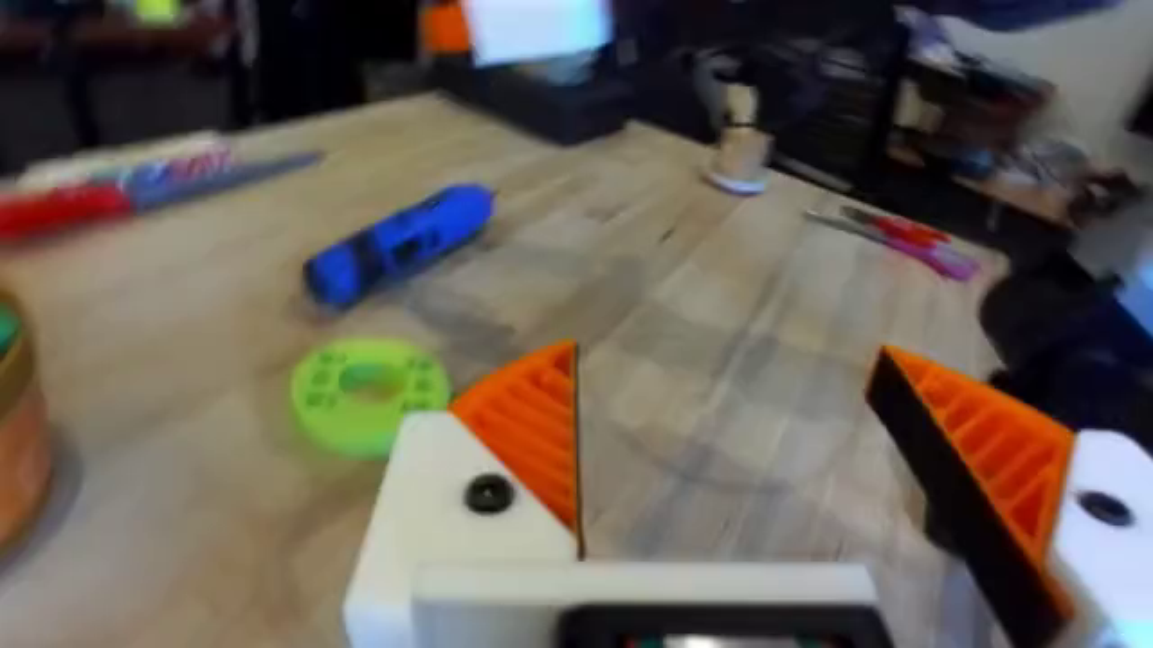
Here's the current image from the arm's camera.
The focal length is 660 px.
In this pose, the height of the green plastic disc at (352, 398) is 20 millimetres.
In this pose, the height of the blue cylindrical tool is 47 millimetres.
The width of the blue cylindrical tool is 46 millimetres.
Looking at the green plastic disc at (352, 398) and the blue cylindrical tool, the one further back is the blue cylindrical tool.
